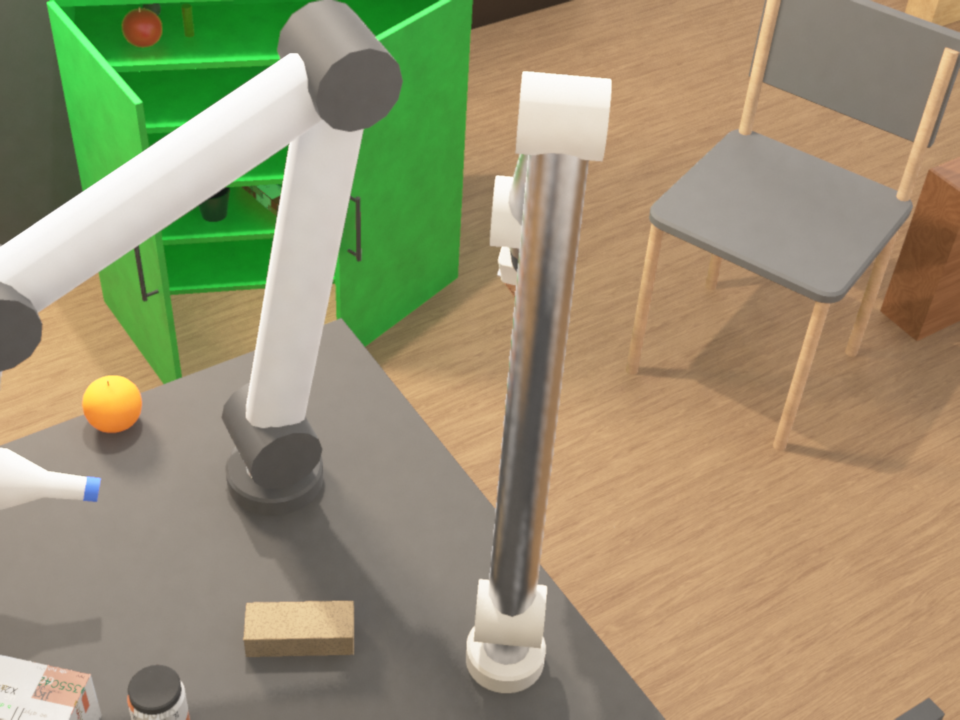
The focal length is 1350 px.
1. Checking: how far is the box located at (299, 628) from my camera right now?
1.71 metres
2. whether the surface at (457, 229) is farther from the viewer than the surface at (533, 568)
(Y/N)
Y
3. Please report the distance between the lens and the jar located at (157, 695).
1.55 metres
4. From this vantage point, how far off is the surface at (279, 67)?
1.49 metres
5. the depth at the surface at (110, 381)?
1.95 metres
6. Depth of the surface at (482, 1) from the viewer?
4.13 metres
